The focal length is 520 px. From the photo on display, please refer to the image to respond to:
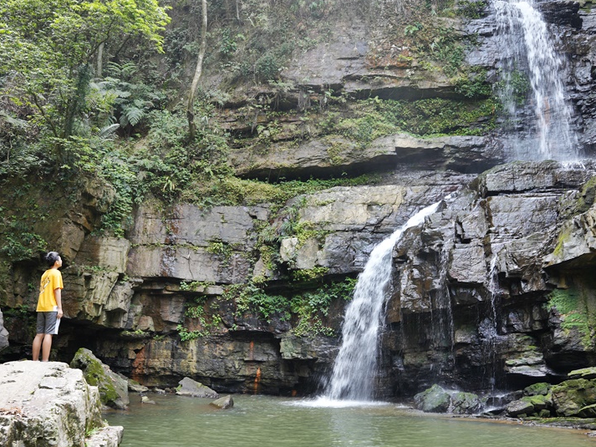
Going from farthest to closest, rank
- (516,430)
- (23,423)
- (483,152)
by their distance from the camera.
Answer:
1. (483,152)
2. (516,430)
3. (23,423)

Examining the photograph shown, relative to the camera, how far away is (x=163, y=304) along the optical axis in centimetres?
1452

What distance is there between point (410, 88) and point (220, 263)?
9.21 m

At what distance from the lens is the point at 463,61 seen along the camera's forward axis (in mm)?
18650

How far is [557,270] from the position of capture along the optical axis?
1086 cm

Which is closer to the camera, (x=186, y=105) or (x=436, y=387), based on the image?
(x=436, y=387)

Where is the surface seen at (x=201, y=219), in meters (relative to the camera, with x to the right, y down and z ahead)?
(-2.87, -0.13, 15.56)

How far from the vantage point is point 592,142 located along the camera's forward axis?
1588 centimetres

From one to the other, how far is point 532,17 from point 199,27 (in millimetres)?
12812

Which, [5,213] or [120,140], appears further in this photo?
[120,140]

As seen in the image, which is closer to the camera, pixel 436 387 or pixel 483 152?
pixel 436 387

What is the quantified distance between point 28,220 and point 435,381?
415 inches

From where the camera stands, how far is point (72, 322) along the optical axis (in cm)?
1352

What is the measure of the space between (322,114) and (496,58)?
650 cm

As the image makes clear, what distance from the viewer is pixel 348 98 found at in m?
18.3

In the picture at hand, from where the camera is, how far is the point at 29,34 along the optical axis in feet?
48.6

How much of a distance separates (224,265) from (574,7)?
50.7ft

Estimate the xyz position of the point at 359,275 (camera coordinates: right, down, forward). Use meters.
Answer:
(1.60, 1.35, 13.86)

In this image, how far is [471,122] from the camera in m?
18.0

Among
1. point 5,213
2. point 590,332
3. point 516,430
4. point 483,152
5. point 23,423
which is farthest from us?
point 483,152

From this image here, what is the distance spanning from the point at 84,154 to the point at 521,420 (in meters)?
11.3

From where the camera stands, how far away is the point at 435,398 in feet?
35.7

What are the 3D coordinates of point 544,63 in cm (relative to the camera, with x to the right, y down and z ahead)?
(840, -545, 1781)
